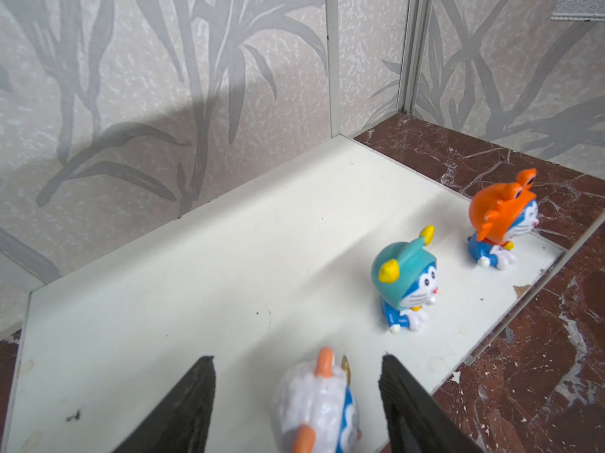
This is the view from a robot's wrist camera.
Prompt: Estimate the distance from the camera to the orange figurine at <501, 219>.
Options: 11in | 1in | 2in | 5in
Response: 5in

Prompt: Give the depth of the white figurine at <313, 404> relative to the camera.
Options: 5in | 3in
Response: 3in

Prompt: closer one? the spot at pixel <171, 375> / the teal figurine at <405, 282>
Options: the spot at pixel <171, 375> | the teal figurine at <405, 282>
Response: the teal figurine at <405, 282>

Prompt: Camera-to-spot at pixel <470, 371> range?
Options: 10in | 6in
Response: 10in

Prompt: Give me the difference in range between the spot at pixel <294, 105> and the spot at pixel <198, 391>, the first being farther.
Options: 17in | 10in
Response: 17in

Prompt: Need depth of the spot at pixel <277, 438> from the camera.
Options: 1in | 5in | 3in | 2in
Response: 3in

